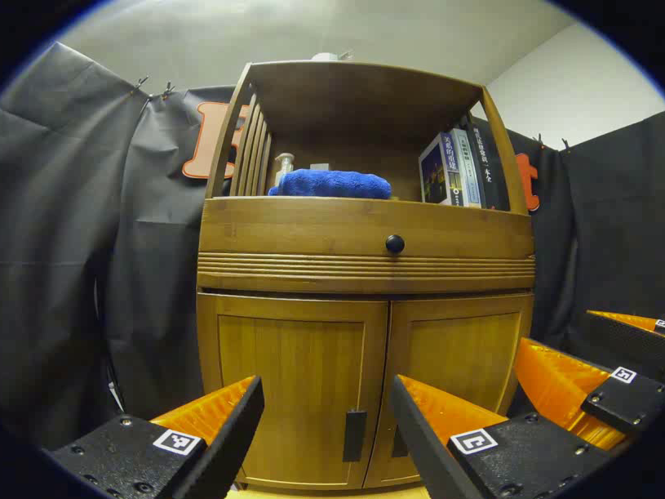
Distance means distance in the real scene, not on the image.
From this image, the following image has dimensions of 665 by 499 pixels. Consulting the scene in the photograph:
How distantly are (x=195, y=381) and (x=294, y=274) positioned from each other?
2.054 ft

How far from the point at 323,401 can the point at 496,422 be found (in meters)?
0.306

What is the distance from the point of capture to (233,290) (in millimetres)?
328

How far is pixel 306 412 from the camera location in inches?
12.32

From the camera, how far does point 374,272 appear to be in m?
0.334

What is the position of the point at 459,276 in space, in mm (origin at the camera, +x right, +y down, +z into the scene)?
(181, 42, 338)

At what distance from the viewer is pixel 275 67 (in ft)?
1.459

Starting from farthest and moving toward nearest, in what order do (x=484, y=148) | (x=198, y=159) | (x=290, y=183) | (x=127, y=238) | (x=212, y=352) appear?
(x=198, y=159)
(x=127, y=238)
(x=484, y=148)
(x=290, y=183)
(x=212, y=352)

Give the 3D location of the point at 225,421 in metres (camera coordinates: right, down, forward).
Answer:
(-0.046, 0.084, 0.083)

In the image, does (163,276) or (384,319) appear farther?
(163,276)

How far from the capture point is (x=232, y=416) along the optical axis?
0.088 meters

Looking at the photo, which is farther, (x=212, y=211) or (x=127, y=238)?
(x=127, y=238)

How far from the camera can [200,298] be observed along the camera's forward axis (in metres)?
0.320

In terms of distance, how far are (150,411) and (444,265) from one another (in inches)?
34.54

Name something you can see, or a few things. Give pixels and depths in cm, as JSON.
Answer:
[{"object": "folded blue towel", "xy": [333, 183], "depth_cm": 38.0}, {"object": "round knob", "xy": [395, 243], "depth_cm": 32.8}, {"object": "shoe cabinet", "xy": [366, 274], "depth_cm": 33.3}]

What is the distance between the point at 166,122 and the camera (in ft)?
2.228

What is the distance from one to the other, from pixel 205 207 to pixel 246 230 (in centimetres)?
7.9

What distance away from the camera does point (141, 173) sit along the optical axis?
0.608 metres
